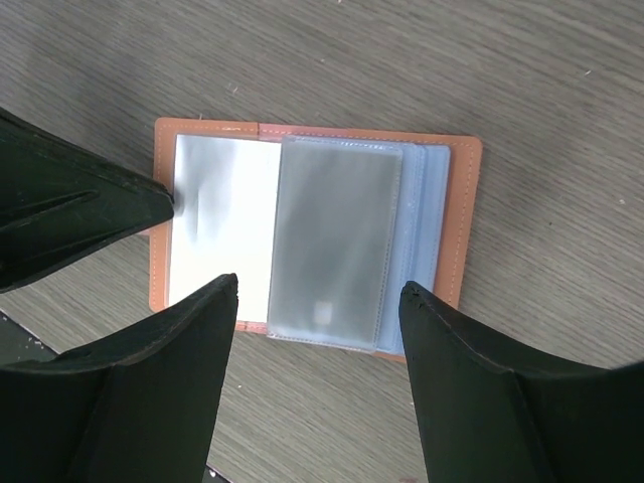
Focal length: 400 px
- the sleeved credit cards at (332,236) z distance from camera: 18.3cm
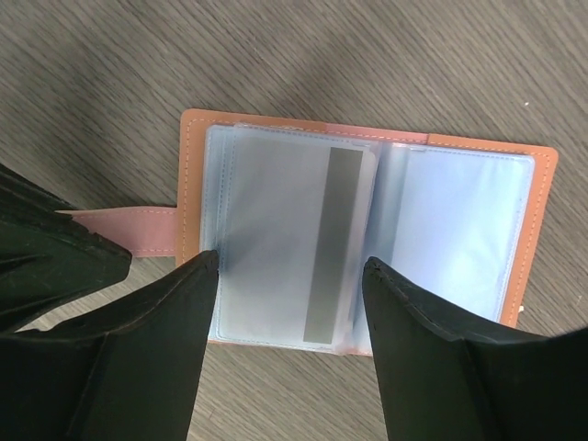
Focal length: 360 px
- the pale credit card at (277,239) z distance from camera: 14.8cm
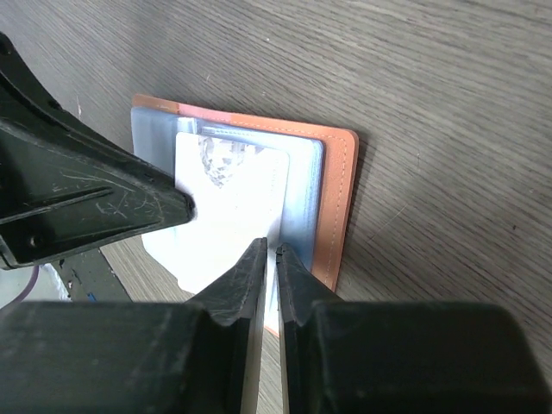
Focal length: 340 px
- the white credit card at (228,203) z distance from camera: 16.1cm
